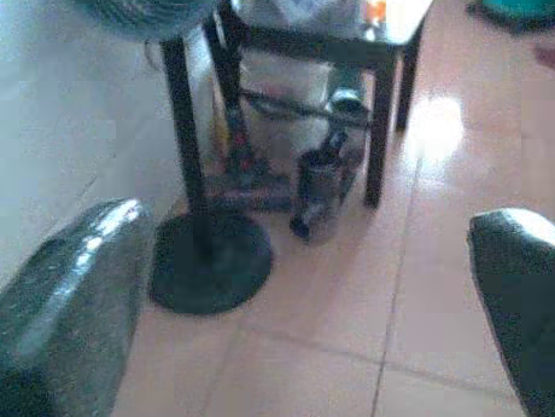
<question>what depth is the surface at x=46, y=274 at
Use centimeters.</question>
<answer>6.9 centimeters</answer>
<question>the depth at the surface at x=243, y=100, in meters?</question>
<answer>1.146 meters</answer>
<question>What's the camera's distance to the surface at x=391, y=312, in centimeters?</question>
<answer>95.3 centimeters</answer>
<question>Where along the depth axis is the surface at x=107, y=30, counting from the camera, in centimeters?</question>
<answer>60.4 centimeters</answer>
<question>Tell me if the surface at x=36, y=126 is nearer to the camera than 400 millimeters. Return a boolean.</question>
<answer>False</answer>
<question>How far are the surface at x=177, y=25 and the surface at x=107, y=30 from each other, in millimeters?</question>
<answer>91 millimeters</answer>
